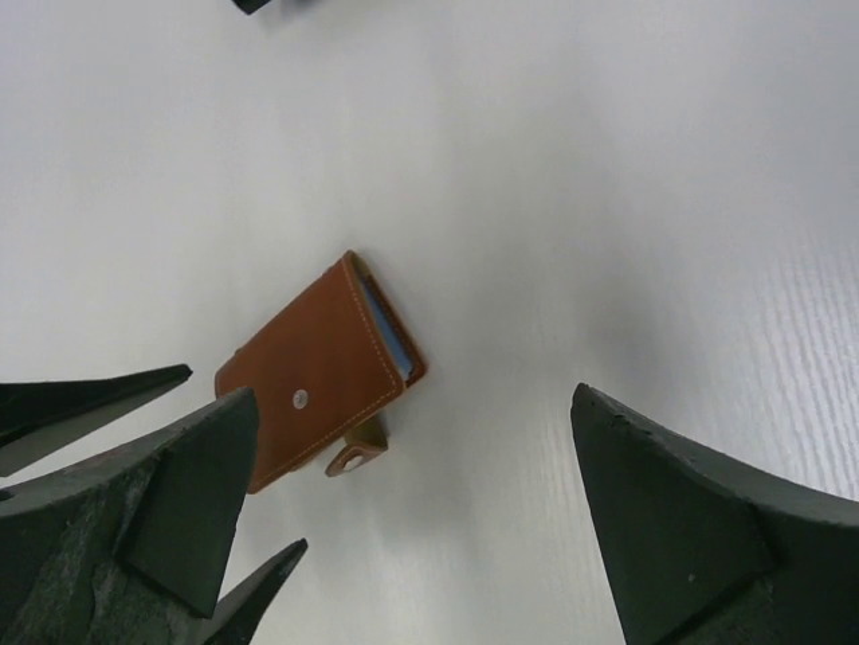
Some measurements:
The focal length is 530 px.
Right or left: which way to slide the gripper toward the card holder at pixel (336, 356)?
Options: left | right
left

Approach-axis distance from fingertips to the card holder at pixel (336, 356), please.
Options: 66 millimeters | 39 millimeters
66 millimeters

